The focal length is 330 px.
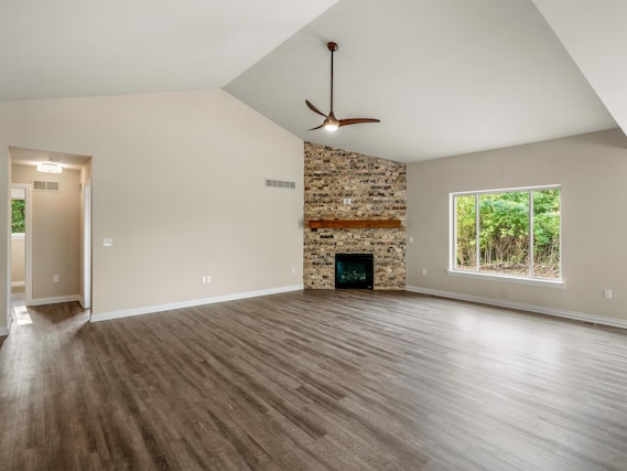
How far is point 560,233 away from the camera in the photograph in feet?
17.2

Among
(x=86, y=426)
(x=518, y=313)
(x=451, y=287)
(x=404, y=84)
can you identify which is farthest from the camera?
(x=451, y=287)

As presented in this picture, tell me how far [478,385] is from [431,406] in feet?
2.10

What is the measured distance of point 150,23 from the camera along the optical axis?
2952 millimetres

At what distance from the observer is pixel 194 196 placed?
5821mm

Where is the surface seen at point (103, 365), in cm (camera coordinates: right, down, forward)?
(-214, 132, 334)

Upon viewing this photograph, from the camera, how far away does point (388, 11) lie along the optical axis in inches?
132

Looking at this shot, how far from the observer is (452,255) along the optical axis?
6.64 meters

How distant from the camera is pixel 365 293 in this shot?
6.87m

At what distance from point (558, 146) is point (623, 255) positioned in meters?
1.85

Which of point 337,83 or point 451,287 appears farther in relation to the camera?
point 451,287

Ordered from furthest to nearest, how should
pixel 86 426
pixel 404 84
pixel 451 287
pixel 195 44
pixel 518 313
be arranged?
1. pixel 451 287
2. pixel 518 313
3. pixel 404 84
4. pixel 195 44
5. pixel 86 426

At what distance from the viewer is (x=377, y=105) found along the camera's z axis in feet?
16.7

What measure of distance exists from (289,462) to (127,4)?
345 centimetres

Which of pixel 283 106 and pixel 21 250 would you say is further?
pixel 21 250

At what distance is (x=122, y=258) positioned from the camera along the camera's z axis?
515cm

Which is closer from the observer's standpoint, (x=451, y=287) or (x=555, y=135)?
(x=555, y=135)

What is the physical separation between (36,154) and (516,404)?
21.6 feet

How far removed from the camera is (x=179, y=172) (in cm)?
565

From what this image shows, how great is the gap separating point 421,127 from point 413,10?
2.36 meters

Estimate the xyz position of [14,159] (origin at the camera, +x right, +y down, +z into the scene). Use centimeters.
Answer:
(-471, -120, 520)

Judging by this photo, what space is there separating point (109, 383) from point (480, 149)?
645 cm

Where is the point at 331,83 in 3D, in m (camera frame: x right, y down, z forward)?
(0.24, -2.06, 4.43)
